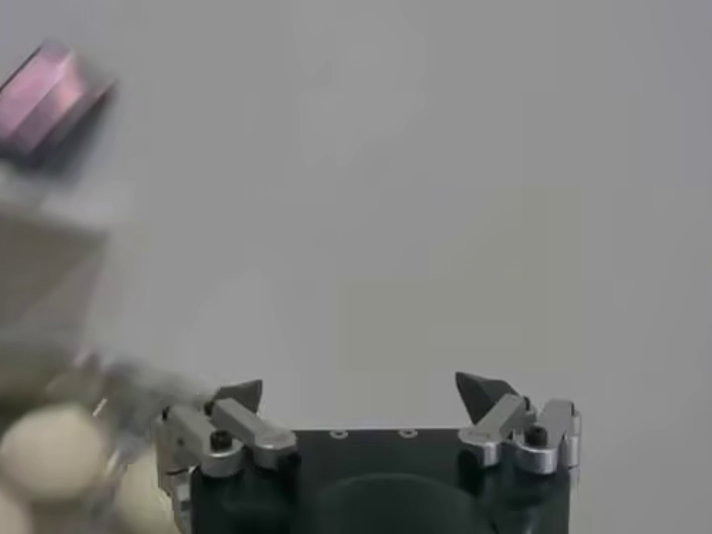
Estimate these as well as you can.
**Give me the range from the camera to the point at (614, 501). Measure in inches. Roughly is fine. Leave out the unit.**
18

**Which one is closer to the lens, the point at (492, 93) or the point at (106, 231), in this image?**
point at (492, 93)

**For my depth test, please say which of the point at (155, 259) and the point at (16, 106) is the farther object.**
point at (16, 106)

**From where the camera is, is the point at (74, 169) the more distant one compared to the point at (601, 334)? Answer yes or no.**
yes

